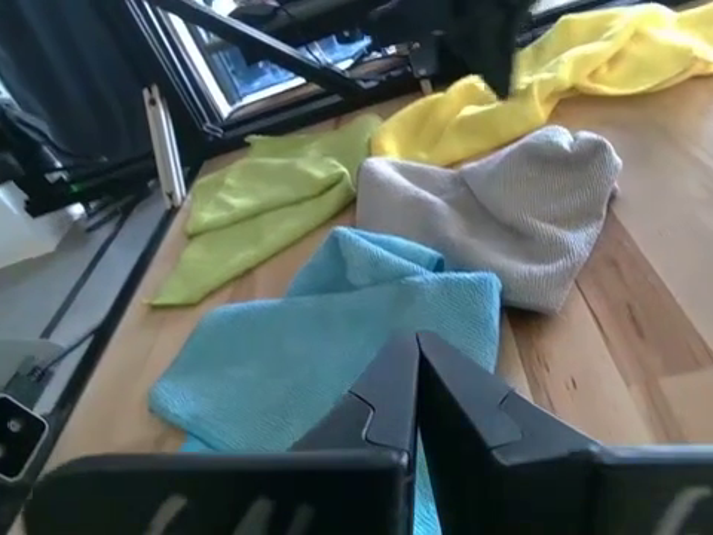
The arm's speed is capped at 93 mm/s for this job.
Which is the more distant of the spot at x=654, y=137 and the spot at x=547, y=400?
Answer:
spot at x=654, y=137
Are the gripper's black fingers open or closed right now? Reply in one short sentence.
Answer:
The gripper is closed, with its finger tips together.
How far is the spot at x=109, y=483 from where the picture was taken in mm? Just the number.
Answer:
36
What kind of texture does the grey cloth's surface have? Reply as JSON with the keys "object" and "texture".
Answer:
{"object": "grey cloth", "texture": "ribbed"}
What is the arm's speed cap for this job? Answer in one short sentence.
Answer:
The arm's speed is capped at 93 mm/s.
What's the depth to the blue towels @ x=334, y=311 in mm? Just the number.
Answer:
304
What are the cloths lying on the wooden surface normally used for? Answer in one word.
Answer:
Cleaning
